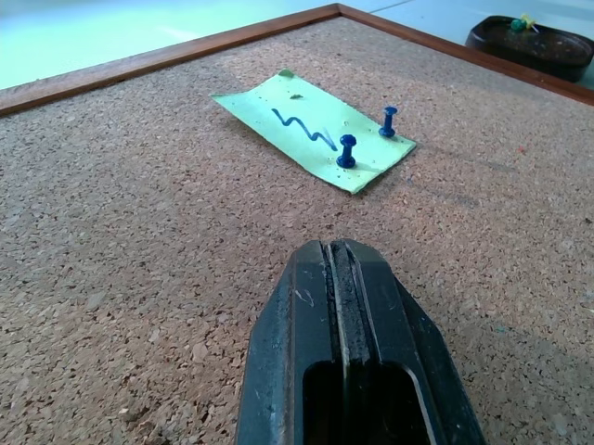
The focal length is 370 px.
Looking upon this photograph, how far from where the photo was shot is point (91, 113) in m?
0.16

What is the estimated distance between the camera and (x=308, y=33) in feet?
0.83

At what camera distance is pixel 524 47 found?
281 millimetres

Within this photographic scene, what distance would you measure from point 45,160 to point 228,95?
0.08 meters

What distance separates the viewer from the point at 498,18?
31.6 cm

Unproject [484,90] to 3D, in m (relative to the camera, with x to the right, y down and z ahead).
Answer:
(0.111, -0.081, 0.215)

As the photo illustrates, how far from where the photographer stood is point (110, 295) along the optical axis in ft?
0.33

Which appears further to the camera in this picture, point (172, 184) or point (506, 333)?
point (172, 184)

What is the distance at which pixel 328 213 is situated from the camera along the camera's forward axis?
131 millimetres

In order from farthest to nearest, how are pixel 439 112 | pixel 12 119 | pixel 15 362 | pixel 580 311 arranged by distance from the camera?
pixel 439 112 → pixel 12 119 → pixel 580 311 → pixel 15 362

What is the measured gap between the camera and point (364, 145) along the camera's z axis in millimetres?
162

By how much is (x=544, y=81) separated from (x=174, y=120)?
0.23 m

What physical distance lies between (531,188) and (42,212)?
187 millimetres

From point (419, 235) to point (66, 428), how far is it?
0.11 m

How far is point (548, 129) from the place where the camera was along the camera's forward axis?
190 millimetres

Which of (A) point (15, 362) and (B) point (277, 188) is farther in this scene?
(B) point (277, 188)

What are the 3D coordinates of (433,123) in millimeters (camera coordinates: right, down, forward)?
(68, -51, 183)

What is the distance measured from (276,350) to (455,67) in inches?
9.32

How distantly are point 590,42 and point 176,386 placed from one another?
38.3 cm

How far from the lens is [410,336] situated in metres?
0.06

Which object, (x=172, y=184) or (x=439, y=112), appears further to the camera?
(x=439, y=112)

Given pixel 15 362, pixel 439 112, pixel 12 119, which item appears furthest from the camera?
pixel 439 112

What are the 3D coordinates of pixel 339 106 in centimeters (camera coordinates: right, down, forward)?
(2.1, -6.0, 18.3)
